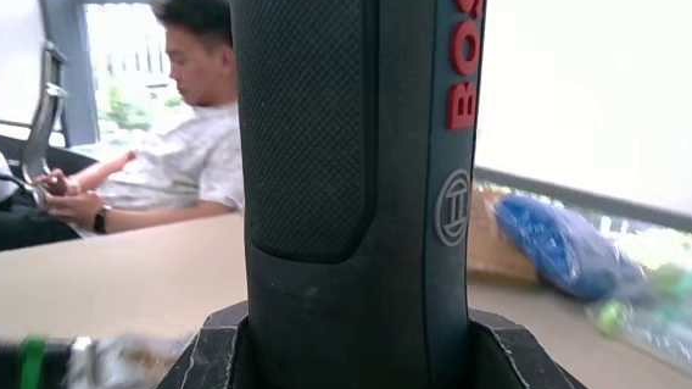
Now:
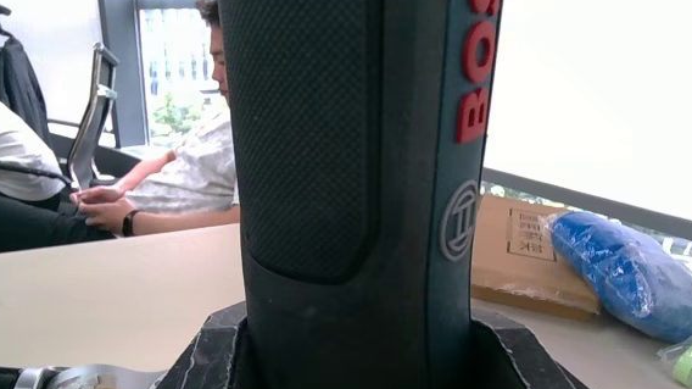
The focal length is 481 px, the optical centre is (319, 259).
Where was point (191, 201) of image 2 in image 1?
[156, 200]
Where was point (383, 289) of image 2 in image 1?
moved
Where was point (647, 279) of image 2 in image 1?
[575, 250]
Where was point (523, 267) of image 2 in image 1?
[472, 245]
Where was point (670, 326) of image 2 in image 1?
[593, 287]
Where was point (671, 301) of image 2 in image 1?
[594, 266]
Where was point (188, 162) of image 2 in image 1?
[150, 161]
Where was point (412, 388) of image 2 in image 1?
on the gripper
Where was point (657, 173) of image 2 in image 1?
[584, 158]
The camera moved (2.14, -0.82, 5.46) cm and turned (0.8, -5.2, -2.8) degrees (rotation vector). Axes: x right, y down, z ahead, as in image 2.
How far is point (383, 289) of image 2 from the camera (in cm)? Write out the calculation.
Same point in image 1: it moved, so can't triangulate
Estimated depth: about 6.3 cm
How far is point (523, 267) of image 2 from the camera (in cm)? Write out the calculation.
Same point in image 1: (472, 245)
Lens distortion: small
With the camera's turn undone = (472, 245) rotated by (-0.8, 5.2, 2.8) degrees = (522, 260)
Parallax in y = 260 - 267 = -7 px, too small to triangulate
Estimated depth: about 57.7 cm
